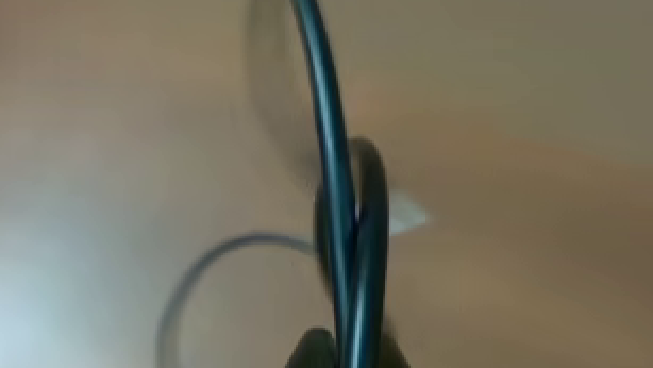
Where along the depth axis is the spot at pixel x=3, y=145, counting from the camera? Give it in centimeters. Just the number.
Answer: 59.1
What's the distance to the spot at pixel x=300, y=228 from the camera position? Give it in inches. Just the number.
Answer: 21.6
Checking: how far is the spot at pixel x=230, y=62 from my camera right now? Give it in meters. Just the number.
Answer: 0.640
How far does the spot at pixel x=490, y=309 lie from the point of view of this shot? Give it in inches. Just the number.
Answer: 20.2
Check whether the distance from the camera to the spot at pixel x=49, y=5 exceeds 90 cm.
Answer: nope
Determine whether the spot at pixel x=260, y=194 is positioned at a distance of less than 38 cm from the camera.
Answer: nope
